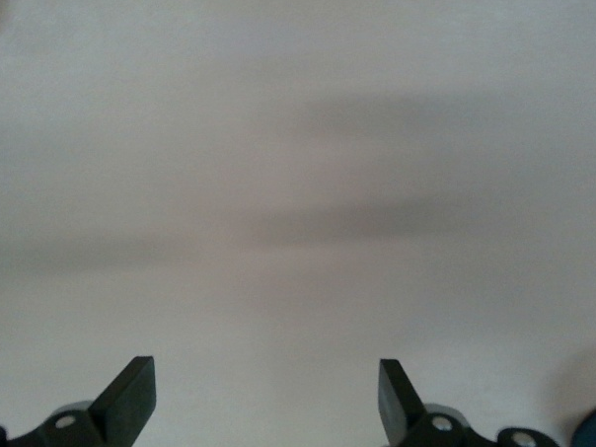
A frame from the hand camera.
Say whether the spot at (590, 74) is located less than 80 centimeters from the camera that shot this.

yes

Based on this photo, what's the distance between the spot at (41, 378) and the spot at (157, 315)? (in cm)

The distance is about 15.1 centimeters.

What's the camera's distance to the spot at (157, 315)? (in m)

Looks like 0.384 meters.

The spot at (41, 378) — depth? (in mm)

It's roughly 400 millimeters from the lens.

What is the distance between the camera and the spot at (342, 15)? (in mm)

295 millimeters, roughly.

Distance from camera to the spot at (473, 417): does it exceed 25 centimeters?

yes

